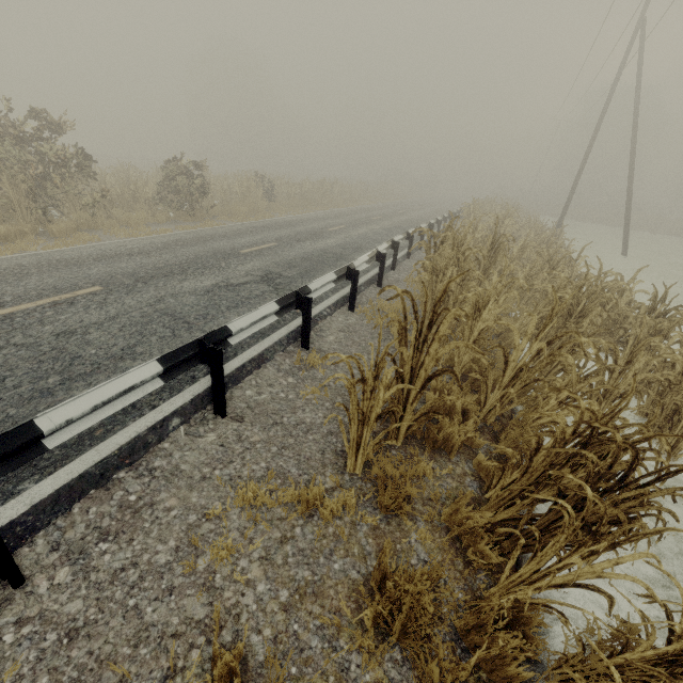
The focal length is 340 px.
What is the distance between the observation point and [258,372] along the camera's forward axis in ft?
15.8

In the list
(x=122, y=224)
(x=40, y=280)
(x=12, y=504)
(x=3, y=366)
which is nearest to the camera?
(x=12, y=504)

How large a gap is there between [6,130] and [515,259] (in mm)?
16206

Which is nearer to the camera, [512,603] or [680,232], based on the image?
[512,603]

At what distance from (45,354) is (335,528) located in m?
4.21

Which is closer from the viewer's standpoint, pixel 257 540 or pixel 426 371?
pixel 257 540

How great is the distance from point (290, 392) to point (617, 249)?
3211 cm

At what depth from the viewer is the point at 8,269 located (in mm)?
6941

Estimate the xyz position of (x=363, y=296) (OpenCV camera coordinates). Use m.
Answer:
(0.53, -1.09, 8.23)

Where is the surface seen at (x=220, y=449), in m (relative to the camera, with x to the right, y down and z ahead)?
(-1.26, 1.13, 3.56)

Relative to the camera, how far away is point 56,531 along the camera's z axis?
2.62 meters

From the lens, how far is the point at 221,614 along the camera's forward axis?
229cm

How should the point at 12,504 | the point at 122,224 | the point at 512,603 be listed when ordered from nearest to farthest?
the point at 512,603 → the point at 12,504 → the point at 122,224

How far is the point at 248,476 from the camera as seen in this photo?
3256mm

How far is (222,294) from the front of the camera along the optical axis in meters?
6.84

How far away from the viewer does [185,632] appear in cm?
219

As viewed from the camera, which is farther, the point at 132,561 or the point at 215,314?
the point at 215,314

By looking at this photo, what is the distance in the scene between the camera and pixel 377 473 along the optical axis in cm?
291

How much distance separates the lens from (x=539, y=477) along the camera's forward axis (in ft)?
9.82

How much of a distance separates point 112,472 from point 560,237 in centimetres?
1893
